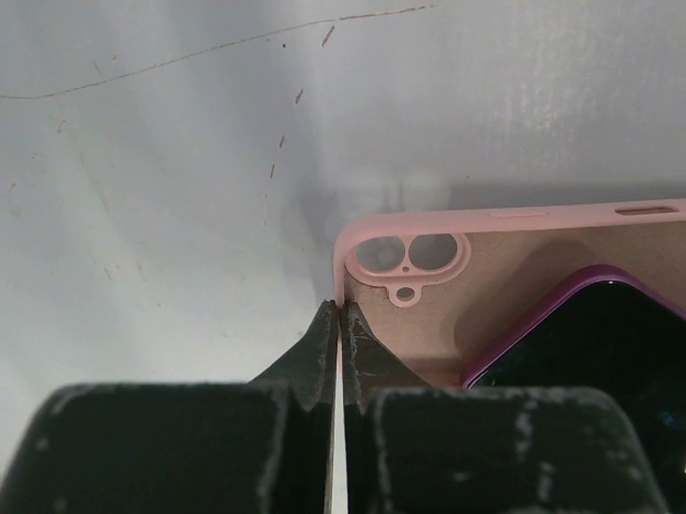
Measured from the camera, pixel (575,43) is 11.7 cm away.
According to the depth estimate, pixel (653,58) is 11.8 cm from the camera.
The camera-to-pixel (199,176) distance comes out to 14.6 cm.
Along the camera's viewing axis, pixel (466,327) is 15.7 cm out.
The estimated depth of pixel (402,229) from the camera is 14.1 cm.
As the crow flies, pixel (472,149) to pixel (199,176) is 9.2 cm.
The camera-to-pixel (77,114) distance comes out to 13.7 cm.
